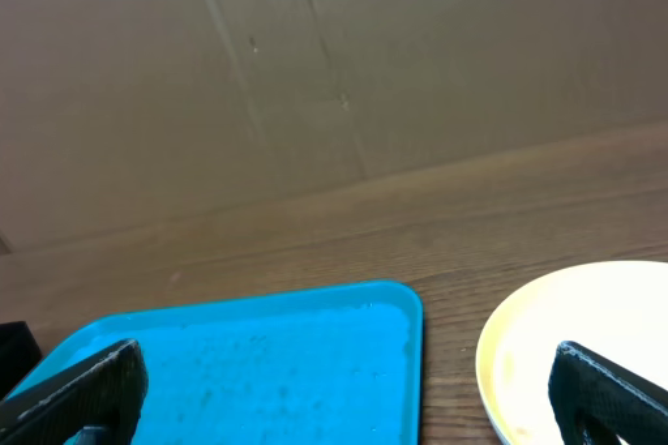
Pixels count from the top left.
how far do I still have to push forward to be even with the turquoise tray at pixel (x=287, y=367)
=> 19.3 cm.
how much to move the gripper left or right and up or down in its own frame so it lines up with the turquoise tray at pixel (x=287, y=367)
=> 5.0 cm left / 19.5 cm down.
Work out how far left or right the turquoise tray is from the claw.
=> 5.0 cm left.
